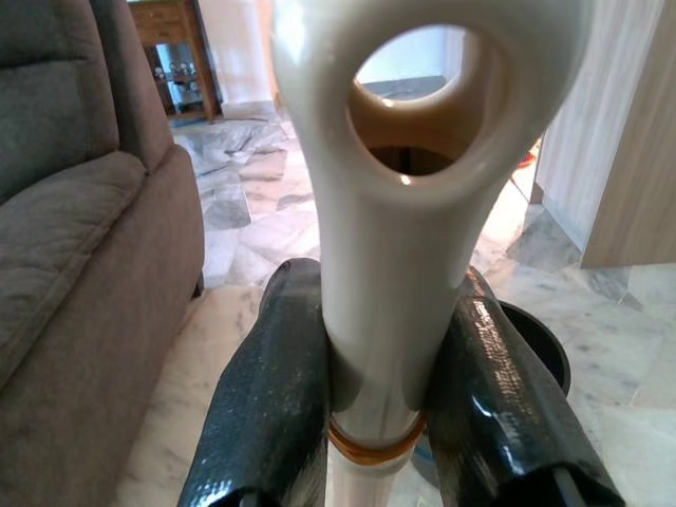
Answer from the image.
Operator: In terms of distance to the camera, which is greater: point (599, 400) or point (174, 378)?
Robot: point (174, 378)
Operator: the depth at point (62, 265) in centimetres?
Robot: roughly 62.9 cm
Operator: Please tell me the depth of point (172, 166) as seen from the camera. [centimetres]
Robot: roughly 101.4 cm
